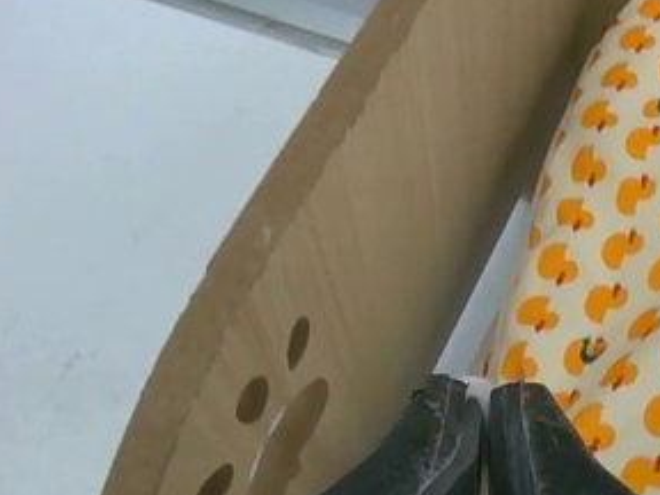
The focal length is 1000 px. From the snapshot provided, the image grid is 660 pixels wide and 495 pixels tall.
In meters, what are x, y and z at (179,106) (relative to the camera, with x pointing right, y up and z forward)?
(-0.084, 0.081, 0.602)

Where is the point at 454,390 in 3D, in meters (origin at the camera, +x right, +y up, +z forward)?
(0.017, -0.019, 0.132)

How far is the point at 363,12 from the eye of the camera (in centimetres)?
62.7

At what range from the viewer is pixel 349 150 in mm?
262

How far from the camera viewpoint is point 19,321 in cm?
54.4

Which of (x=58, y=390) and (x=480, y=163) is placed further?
(x=58, y=390)

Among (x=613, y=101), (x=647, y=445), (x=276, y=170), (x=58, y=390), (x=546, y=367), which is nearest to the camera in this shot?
(x=276, y=170)

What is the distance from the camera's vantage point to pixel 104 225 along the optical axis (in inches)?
22.31

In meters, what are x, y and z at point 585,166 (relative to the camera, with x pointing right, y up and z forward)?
(0.099, 0.032, 0.375)

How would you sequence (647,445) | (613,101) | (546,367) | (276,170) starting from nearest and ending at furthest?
(276,170) < (647,445) < (546,367) < (613,101)

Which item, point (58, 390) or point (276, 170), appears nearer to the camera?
point (276, 170)

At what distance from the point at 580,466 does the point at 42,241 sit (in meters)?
0.501

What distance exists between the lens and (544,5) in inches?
15.57

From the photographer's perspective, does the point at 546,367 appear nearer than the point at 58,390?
Yes

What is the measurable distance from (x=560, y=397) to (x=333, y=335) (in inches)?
3.32

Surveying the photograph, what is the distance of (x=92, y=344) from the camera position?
53.2 cm

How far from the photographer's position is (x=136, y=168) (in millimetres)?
583

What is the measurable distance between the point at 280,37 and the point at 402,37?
371 millimetres

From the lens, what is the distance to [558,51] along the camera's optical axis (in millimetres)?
449

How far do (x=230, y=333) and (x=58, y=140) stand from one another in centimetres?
39.3

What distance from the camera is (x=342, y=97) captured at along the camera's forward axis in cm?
25.9

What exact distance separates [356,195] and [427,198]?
6.7 centimetres

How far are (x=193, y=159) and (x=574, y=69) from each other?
0.741 ft
